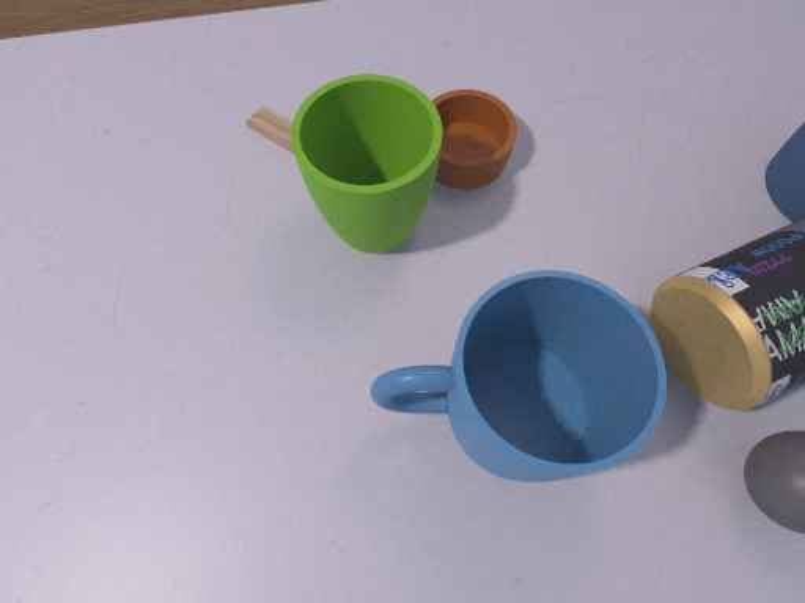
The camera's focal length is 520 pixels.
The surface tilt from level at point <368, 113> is 85°.
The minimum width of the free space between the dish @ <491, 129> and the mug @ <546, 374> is 9 centimeters.
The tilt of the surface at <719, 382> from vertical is 0°.
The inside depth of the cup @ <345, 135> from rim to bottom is 7 centimeters.
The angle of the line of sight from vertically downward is 24°.
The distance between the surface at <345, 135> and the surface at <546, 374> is 16 centimeters.
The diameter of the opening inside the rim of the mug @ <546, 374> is 7 centimeters.
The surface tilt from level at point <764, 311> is 2°.
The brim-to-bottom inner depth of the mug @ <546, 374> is 7 centimeters.
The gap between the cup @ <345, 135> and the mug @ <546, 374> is 6 centimeters.
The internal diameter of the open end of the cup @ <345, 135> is 6 centimeters.
